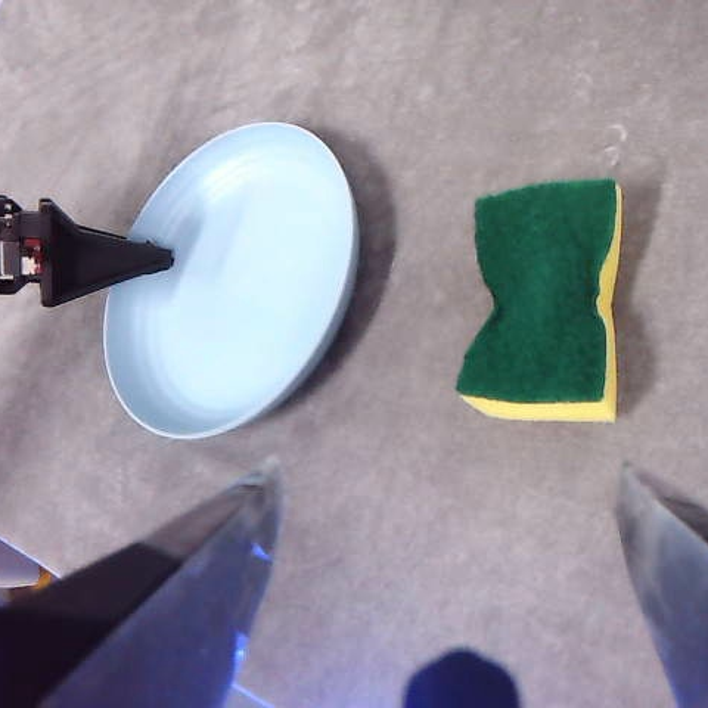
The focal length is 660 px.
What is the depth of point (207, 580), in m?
0.081
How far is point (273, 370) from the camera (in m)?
0.382
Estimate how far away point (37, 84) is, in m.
0.662
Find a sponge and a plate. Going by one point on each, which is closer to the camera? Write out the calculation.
Sponge: pixel (539, 362), depth: about 27.6 cm
Plate: pixel (211, 338), depth: about 41.5 cm
Compare the depths: 27.6 < 41.5
Closer: sponge
